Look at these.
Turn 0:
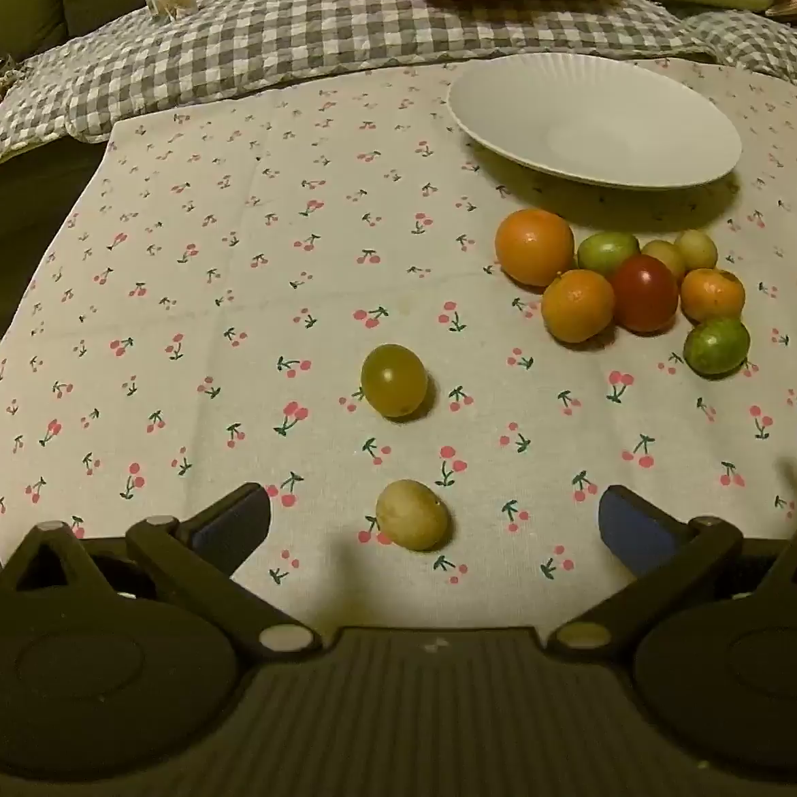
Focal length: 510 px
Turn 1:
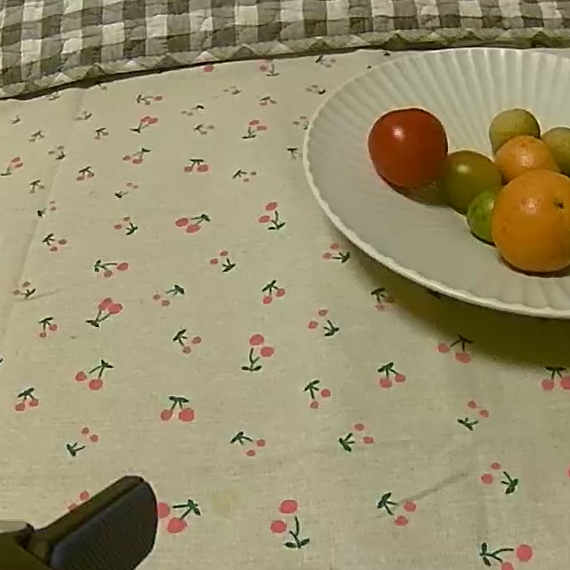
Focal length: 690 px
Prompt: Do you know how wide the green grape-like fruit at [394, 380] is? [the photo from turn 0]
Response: 3.0 cm

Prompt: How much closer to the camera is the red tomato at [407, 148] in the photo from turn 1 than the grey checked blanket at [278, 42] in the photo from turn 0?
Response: 11.0 cm

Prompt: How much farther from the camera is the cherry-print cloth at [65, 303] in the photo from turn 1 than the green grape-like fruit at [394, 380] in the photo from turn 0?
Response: 8.4 cm

